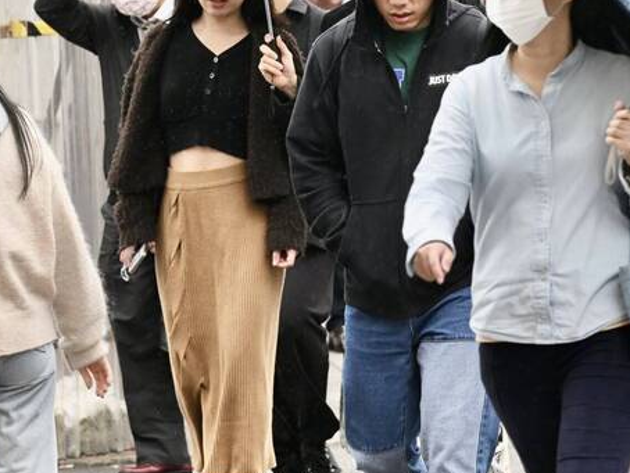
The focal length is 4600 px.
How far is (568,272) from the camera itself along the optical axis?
33.8 feet

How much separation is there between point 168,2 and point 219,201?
2.63 m

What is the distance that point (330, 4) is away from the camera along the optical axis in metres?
21.4

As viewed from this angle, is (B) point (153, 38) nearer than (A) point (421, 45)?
No

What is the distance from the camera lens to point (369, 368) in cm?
1250

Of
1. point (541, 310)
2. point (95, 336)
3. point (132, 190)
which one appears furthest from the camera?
point (132, 190)

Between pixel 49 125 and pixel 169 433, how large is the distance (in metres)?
1.59

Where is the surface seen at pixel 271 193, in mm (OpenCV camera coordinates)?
(-140, -137, 14689)

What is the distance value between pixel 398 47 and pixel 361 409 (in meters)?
1.03

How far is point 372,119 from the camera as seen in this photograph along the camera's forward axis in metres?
12.6

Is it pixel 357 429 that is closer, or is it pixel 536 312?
pixel 536 312

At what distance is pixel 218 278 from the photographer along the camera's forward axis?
14875 millimetres

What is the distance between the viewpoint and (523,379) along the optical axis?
10502mm

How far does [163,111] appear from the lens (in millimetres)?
14908

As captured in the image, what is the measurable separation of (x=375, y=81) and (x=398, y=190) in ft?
1.23

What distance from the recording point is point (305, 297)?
1674 cm

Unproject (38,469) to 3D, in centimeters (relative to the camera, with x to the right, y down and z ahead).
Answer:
(-73, 61, 1211)

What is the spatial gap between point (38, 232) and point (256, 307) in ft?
10.1

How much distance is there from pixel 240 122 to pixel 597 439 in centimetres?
486

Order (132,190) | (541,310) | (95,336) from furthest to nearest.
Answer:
(132,190), (95,336), (541,310)

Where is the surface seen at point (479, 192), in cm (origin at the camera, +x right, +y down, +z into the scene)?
(38, -10, 1065)

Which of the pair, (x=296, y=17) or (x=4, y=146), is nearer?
(x=4, y=146)

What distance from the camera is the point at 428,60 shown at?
12.7 metres
